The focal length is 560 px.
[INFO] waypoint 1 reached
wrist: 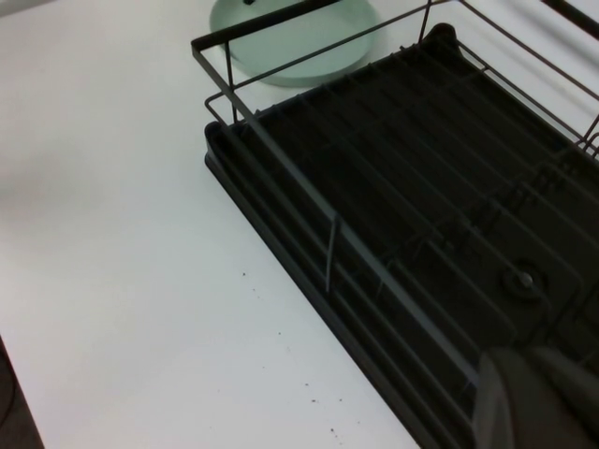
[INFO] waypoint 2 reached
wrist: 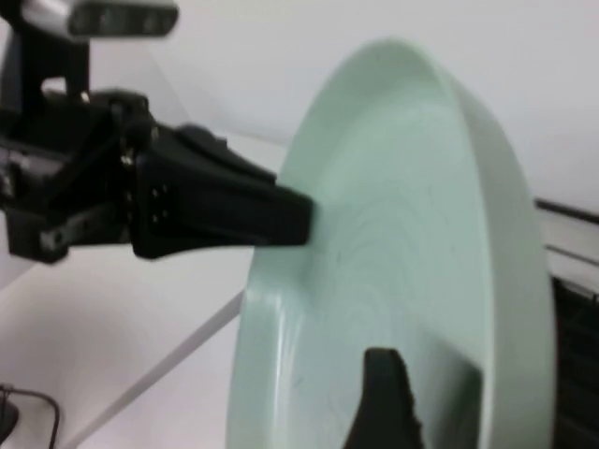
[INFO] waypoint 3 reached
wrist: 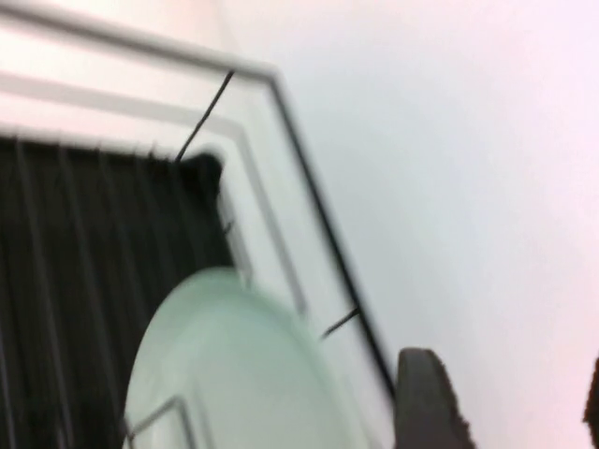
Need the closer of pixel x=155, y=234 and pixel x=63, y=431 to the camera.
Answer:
pixel x=63, y=431
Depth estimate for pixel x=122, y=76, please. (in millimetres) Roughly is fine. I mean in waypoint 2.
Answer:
979 millimetres
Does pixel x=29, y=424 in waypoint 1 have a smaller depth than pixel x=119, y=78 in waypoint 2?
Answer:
yes
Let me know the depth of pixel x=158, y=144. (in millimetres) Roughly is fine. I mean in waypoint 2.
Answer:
226 millimetres
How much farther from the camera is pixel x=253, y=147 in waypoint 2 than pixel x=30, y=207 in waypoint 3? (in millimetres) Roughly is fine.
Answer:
567 millimetres
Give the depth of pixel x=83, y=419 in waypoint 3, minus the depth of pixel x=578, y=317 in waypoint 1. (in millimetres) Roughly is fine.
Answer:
-102 millimetres
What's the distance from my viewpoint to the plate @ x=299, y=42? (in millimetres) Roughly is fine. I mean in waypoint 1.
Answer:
599 millimetres
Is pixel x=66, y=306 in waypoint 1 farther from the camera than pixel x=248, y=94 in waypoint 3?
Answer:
no
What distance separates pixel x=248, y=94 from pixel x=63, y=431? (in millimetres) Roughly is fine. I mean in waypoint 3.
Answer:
349 millimetres
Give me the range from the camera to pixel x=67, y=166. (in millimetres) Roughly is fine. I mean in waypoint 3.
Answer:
404 millimetres
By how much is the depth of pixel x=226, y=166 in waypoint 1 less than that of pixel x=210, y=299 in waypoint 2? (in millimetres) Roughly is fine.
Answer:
241 millimetres
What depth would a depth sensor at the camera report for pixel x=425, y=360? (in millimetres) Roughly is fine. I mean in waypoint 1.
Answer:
396 millimetres
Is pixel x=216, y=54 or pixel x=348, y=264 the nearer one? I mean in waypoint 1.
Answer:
pixel x=348, y=264
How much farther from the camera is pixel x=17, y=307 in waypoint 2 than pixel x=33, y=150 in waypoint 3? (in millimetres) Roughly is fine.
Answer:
538 millimetres
